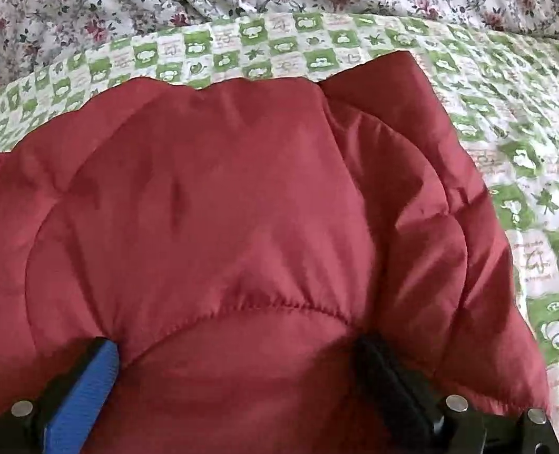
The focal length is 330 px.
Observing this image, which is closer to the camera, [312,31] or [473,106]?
[473,106]

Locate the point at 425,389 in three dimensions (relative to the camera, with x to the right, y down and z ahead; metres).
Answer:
(0.042, 0.043, 0.075)

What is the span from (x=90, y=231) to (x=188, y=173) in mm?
46

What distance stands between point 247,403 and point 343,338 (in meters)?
0.04

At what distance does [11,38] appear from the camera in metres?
0.34

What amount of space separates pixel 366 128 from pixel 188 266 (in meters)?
0.09

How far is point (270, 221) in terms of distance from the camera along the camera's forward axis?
0.11 meters

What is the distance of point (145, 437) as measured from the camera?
0.258 ft

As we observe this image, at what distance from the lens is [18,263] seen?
4.28 inches

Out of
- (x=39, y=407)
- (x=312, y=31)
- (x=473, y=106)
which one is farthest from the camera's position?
(x=312, y=31)

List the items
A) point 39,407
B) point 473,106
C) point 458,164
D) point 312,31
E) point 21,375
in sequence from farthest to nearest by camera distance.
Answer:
point 312,31 → point 473,106 → point 458,164 → point 21,375 → point 39,407

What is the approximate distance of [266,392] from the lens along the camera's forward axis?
88 millimetres

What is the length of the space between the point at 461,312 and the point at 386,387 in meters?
0.04

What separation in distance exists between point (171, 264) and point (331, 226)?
0.06 m

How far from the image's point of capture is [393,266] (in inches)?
4.27

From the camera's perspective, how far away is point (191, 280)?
0.10 metres

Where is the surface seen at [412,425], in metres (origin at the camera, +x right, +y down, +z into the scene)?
(0.036, 0.050, 0.068)

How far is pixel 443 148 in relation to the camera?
0.387 ft

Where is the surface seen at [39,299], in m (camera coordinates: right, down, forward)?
(-0.094, 0.028, 0.101)

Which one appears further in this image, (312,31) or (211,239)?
(312,31)

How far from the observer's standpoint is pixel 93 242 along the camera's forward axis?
4.38 inches
